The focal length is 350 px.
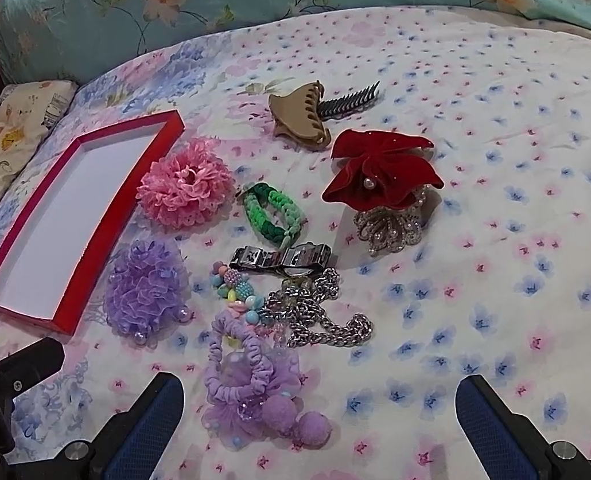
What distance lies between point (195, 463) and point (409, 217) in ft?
0.671

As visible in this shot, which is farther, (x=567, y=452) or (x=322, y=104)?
(x=322, y=104)

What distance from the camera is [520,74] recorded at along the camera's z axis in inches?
12.77

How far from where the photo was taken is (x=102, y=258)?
302 millimetres

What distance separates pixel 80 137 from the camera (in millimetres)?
467

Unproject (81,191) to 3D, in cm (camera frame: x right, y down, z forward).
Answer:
(-28.6, -7.2, 40.8)

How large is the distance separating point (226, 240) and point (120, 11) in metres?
0.558

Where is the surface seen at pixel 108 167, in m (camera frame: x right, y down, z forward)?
(-0.252, -0.102, 0.422)

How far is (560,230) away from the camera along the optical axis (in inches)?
7.24

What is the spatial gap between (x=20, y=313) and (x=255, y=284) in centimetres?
24.7

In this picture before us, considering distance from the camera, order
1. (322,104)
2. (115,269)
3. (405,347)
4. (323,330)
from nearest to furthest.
(405,347), (323,330), (115,269), (322,104)

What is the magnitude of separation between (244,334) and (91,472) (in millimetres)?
126

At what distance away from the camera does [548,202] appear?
7.95 inches

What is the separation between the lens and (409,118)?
319mm

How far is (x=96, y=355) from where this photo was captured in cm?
23.9

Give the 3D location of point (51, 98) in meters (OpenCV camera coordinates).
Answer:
(-0.535, -0.323, 0.595)

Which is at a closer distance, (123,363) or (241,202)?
(123,363)

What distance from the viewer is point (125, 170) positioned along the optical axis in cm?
40.0

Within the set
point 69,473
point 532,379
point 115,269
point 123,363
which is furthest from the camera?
point 115,269

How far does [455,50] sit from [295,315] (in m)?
0.421

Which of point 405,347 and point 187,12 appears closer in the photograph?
point 405,347

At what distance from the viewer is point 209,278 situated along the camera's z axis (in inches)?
10.77

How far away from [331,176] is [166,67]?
0.436 meters
